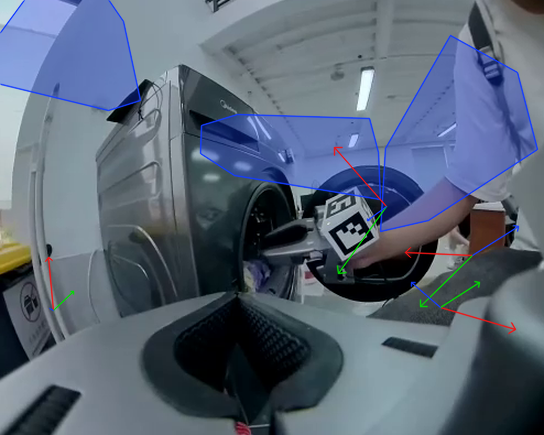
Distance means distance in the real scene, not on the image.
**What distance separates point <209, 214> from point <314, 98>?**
140.1 inches.

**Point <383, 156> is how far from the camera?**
191.5 inches.

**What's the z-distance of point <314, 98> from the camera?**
110.2 inches.

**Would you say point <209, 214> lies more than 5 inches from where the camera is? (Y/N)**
Y.

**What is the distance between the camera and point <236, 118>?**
11.3 inches.

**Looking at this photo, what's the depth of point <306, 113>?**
133.1 inches.

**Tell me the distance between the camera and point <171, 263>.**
8.3 inches.

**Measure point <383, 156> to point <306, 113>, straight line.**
126.5 inches.

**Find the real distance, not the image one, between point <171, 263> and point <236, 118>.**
11.2 inches.

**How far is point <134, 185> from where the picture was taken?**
9.3 inches.

